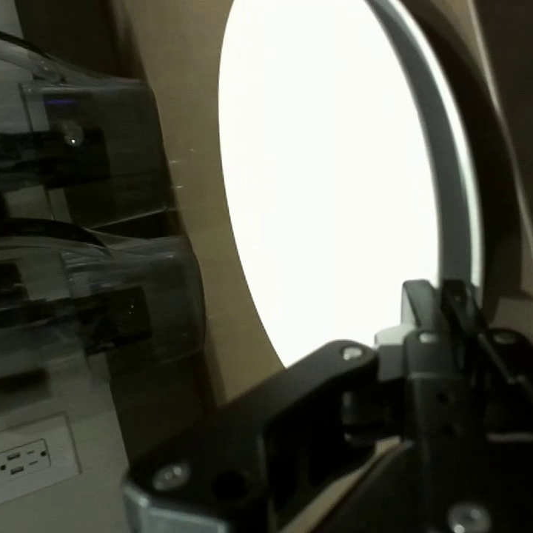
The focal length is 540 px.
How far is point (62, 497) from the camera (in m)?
0.65
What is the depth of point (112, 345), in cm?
56.4
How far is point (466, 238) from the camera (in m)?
0.17
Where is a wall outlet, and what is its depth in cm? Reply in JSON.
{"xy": [18, 461], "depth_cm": 63.8}
